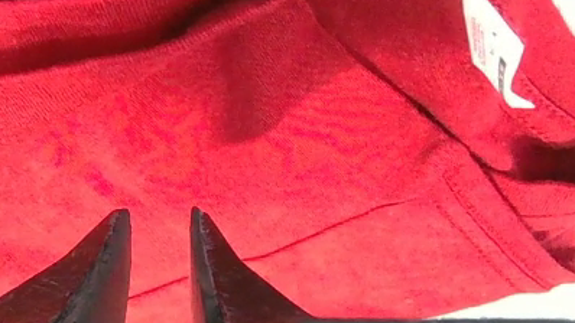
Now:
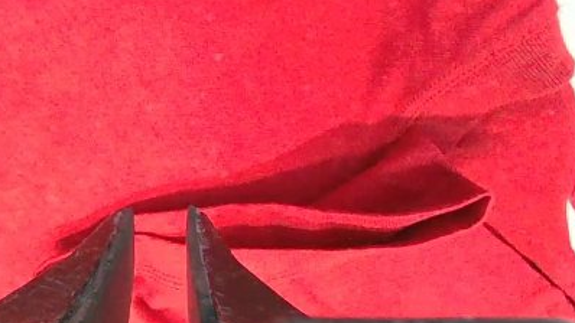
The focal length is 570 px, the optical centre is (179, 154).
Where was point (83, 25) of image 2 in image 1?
out of view
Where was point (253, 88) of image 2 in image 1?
out of view
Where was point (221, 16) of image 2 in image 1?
out of view
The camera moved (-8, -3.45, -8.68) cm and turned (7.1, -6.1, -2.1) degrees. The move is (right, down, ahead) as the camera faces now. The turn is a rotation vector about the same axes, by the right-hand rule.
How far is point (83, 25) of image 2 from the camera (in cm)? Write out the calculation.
Match in image 1: out of view, so can't triangulate
Estimated depth ~ 19.5 cm
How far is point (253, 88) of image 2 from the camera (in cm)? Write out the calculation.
Match in image 1: out of view, so can't triangulate
Estimated depth ~ 20.7 cm
